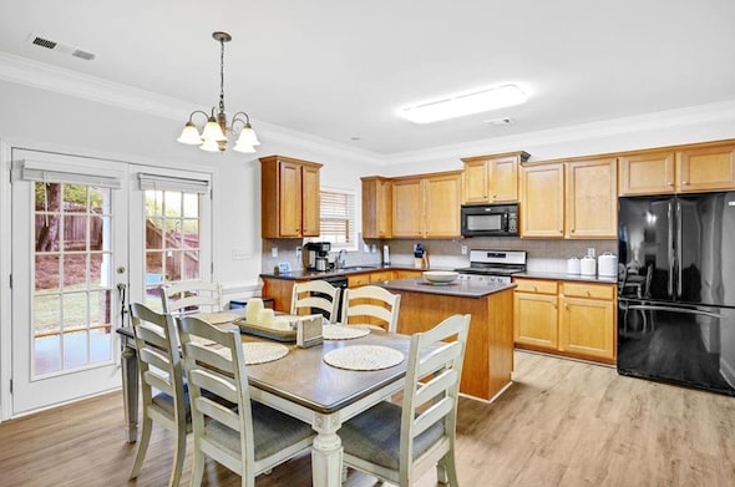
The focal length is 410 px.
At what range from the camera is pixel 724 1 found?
2.28m

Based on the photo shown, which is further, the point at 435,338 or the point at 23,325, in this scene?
the point at 23,325

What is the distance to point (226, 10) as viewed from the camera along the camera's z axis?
7.66 ft

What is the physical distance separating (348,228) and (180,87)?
312 cm

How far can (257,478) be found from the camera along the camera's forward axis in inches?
89.2

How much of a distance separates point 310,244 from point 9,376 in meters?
3.08

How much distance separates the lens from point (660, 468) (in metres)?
2.40

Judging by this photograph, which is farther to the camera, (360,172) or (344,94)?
(360,172)

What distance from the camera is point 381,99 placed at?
3.86 m

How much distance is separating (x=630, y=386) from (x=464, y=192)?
9.29ft

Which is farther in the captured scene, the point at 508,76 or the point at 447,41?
the point at 508,76

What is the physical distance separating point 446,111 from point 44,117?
11.2ft

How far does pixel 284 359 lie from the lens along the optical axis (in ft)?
6.31

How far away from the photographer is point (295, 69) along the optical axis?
315cm

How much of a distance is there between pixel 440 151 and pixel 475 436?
13.7ft

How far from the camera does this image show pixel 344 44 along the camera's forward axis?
2749 millimetres

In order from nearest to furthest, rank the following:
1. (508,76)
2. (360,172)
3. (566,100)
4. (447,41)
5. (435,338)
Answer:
1. (435,338)
2. (447,41)
3. (508,76)
4. (566,100)
5. (360,172)

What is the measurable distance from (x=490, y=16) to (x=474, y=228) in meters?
3.23

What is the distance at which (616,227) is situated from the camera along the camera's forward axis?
4.38 metres

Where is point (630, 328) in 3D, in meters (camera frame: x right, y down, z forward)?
(2.45, 0.79, 3.90)

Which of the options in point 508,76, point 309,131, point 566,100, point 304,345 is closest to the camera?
point 304,345

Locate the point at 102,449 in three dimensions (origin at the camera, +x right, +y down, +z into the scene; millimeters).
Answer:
(-1656, 1284, 2581)

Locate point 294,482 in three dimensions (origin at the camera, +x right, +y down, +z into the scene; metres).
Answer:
(-0.39, 1.28, 2.24)
